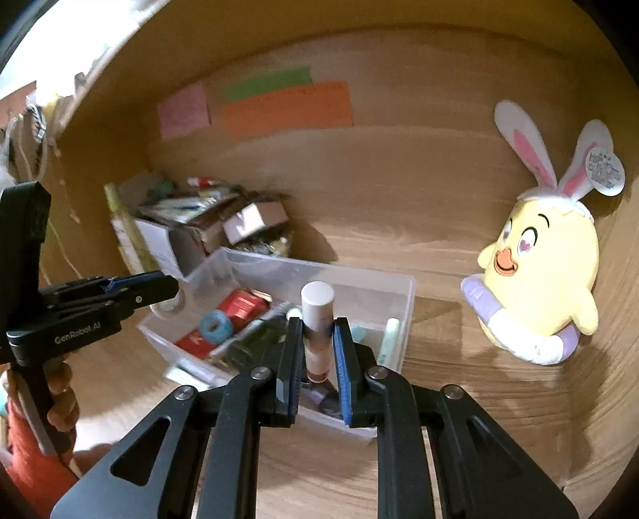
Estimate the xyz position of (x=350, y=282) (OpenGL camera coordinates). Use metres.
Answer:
(0.039, -0.020, -0.268)

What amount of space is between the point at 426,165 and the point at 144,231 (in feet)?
1.386

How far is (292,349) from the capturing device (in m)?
0.091

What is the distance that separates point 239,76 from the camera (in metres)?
0.277

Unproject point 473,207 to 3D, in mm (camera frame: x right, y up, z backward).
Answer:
(209, 75, -270)

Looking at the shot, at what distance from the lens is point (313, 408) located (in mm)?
205

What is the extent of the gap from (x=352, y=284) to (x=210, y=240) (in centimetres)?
22.5

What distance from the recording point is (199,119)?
0.342 m

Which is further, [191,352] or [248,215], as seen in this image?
[248,215]

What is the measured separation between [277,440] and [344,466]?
67mm

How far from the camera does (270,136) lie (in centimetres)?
32.4

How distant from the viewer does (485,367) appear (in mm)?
206

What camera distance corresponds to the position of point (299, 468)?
0.525 feet

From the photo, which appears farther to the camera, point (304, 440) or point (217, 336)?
point (217, 336)

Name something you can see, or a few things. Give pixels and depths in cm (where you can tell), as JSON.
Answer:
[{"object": "blue tape ring", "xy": [215, 327]}, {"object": "pale green tube", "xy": [389, 339], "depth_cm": 25.0}]

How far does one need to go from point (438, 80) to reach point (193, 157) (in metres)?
0.422

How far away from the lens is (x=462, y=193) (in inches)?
10.49

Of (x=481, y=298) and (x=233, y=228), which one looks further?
(x=233, y=228)
